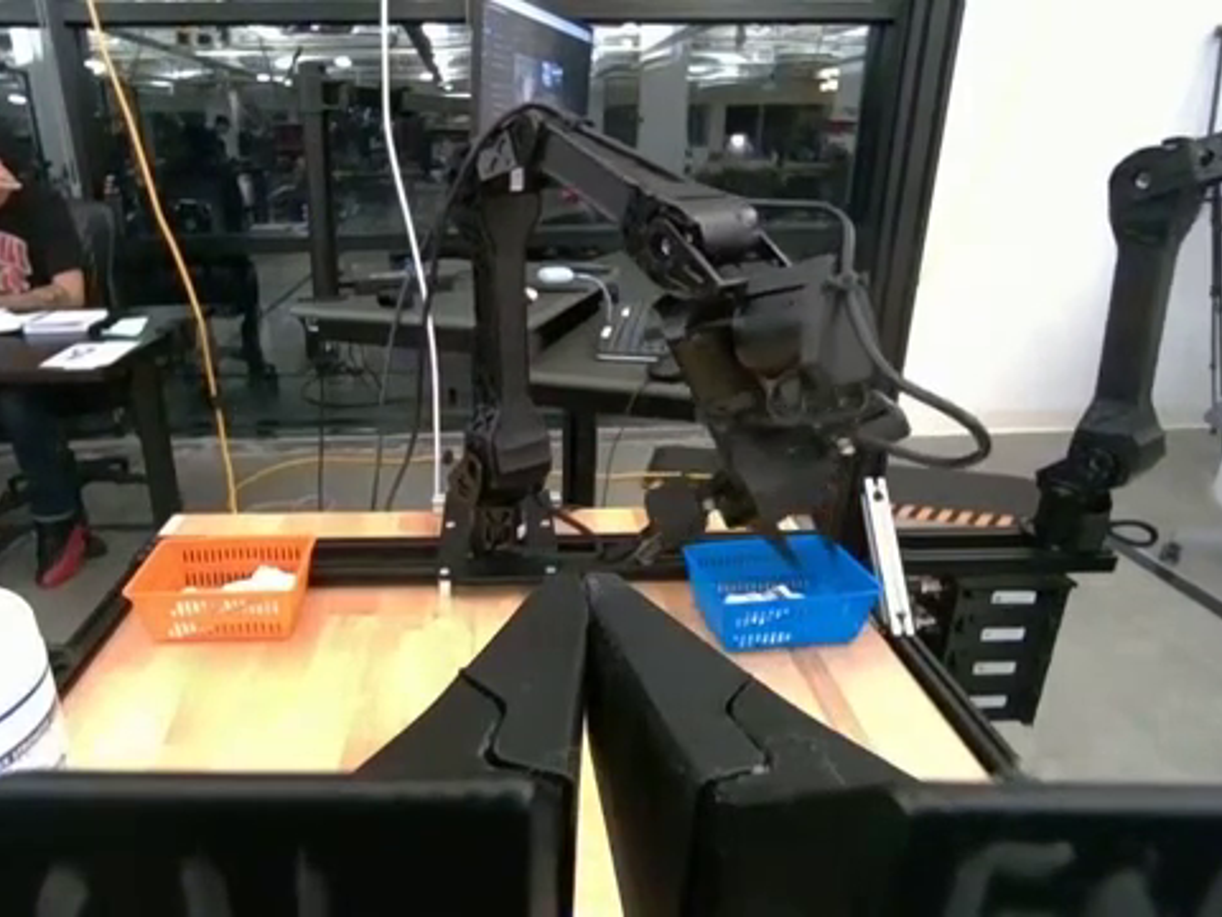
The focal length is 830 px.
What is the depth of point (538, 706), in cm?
6.7
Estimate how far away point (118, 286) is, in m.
2.799
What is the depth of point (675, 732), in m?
0.066
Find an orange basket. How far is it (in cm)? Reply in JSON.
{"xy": [187, 610], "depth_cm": 74.6}
